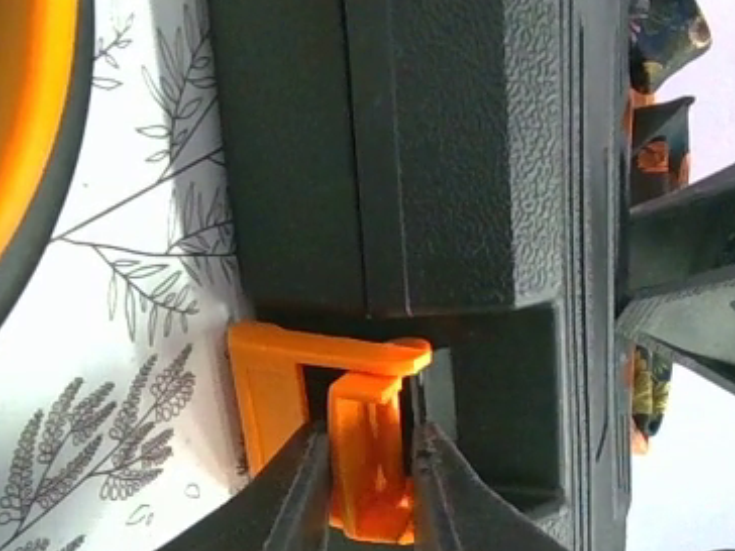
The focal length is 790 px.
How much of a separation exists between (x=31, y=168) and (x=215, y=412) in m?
0.08

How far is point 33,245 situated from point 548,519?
4.46 inches

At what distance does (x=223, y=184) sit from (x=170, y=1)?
0.117ft

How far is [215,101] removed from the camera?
0.16 m

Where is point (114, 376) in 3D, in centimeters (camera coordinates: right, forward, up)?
(-4.3, 13.3, -1.7)

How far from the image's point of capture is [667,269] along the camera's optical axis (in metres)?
0.28

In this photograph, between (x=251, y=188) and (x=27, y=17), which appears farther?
(x=251, y=188)

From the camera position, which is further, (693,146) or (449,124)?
(693,146)

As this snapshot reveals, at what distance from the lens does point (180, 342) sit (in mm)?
150

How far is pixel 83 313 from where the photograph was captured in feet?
0.42

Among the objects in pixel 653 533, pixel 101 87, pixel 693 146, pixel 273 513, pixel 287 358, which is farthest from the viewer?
pixel 653 533

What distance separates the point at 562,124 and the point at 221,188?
0.07 metres

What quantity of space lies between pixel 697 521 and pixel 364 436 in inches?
29.85

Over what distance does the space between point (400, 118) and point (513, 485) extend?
3.17 inches

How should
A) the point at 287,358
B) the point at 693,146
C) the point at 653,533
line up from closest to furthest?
1. the point at 287,358
2. the point at 693,146
3. the point at 653,533

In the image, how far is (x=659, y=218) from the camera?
0.27 meters

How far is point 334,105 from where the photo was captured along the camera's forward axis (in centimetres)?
14.7

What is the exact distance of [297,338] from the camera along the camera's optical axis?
0.15 m

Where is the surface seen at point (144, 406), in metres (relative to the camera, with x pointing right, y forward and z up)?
(-0.040, 0.140, -0.024)

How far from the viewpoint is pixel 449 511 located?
9.5 cm

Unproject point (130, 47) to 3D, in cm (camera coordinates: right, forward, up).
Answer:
(-4.1, 13.9, 3.9)

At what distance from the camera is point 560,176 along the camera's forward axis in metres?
0.15

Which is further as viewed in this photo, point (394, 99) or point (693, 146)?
point (693, 146)
